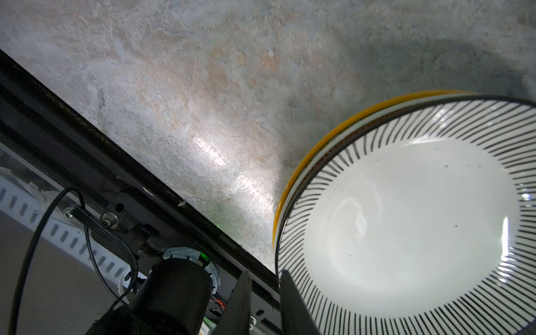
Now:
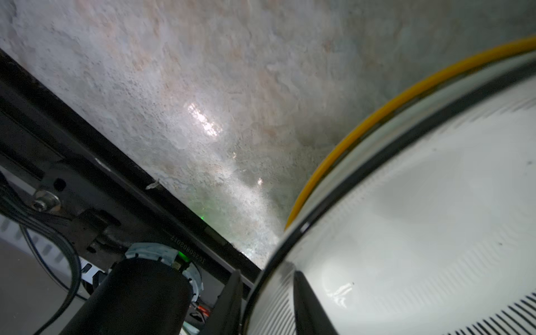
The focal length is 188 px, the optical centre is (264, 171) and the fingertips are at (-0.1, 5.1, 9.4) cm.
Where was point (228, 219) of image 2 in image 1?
[236, 225]
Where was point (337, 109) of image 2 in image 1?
[303, 140]
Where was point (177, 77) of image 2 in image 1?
[199, 130]
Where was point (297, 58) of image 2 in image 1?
[273, 113]
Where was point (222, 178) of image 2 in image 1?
[230, 194]
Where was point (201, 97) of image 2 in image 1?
[214, 141]
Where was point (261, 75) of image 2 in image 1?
[252, 125]
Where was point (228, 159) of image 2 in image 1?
[234, 180]
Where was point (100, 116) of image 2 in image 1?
[148, 159]
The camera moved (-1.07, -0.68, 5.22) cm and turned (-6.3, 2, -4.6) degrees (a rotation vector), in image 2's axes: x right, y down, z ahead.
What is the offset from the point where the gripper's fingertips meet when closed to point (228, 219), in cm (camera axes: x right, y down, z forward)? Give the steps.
Same point in image 1: (236, 225)
Lens distortion: small, but non-square pixels can throw off triangulation
Depth ≈ 14.1 cm
Right of the camera ≈ -2.7 cm
Down from the camera ≈ 3.3 cm
Offset = (right, down, depth) − fingertips = (-2.7, 3.3, 14.1) − (-0.1, 5.1, 9.4) = (-2.6, -1.8, 4.7) cm
Between the fingers? no
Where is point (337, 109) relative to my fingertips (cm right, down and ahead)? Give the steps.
Same point in image 1: (303, 140)
Lens distortion: small
Corrected for the turn = (303, 140) rotated by (6.3, -2, 4.6) degrees = (300, 122)
Disparity in x = 300 − 337 = -37 px
Pixels from centre = 300 − 264 = 36 px
Depth = (focal length × move right − pixels from centre × move ahead) / disparity = (188 × (-1.07) − 36 × 5.22) / (-37) = (-201.16 − 187.92) / (-37) = -389.08 / (-37) = 10.5 cm
Right of the camera ≈ 4.1 cm
Down from the camera ≈ -3.3 cm
Offset = (right, down, depth) − fingertips = (4.1, -3.3, 10.5) − (-0.1, 5.1, 9.4) = (4.2, -8.4, 1.1) cm
Between the fingers? no
